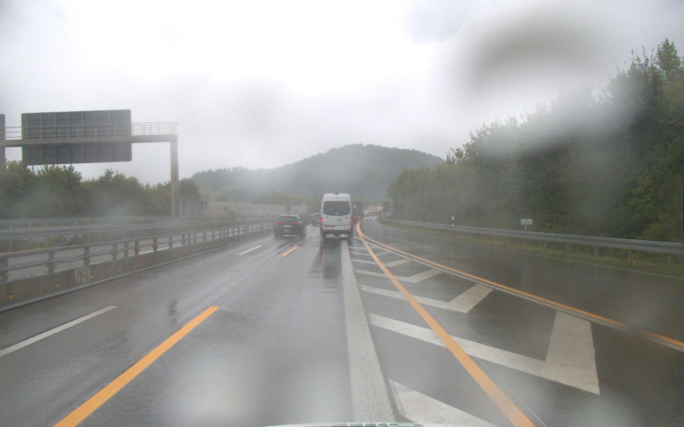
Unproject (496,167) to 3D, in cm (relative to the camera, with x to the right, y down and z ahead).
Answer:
(1017, -280, 3928)

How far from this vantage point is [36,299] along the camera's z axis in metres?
10.1

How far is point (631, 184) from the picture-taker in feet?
77.4

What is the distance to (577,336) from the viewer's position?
23.9 feet

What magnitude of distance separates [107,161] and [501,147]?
1279 inches

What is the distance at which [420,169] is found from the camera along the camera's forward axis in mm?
75142

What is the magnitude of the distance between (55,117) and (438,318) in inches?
1937

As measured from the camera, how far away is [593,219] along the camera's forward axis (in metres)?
26.1

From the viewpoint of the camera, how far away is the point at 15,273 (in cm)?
903

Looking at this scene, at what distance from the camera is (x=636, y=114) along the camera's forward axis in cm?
2274

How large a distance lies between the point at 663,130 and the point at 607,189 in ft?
11.4

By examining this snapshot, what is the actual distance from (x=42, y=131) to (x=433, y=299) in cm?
4808

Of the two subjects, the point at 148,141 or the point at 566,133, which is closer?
the point at 566,133

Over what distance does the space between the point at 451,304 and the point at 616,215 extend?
17.9 m

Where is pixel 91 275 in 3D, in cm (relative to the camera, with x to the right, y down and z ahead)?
(-539, 132, 1213)

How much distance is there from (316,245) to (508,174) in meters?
14.0

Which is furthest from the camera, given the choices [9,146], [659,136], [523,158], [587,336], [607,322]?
[9,146]

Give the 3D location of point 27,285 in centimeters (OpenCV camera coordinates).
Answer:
(-521, 117, 938)

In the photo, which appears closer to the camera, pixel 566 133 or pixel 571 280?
pixel 571 280

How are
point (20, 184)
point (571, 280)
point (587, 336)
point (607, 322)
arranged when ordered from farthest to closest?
point (20, 184) > point (571, 280) > point (607, 322) > point (587, 336)

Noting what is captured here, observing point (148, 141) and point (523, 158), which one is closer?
point (523, 158)

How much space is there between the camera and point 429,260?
63.5ft

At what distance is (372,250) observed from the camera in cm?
2411
